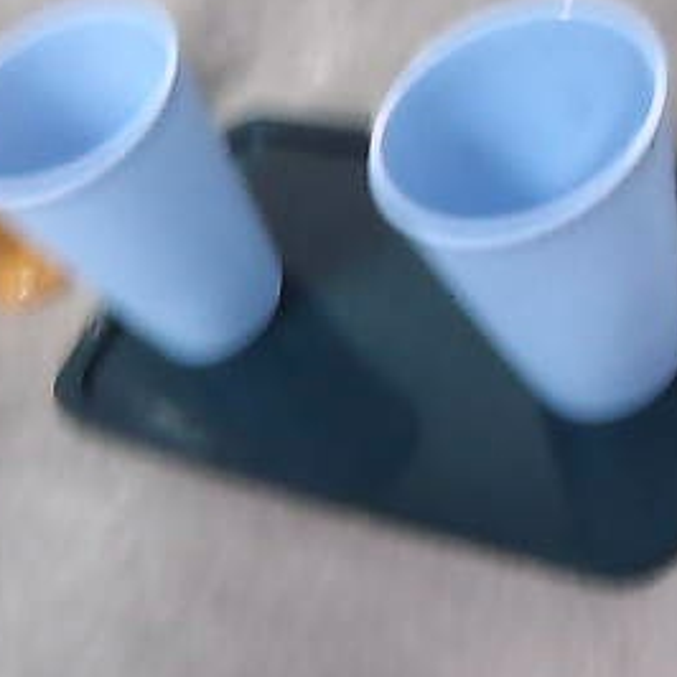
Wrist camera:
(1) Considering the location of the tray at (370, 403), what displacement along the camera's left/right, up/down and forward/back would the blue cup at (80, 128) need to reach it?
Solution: 4.1 inches to the right; 3.9 inches down; 0.0 inches back
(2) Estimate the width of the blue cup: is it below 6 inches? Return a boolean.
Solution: True
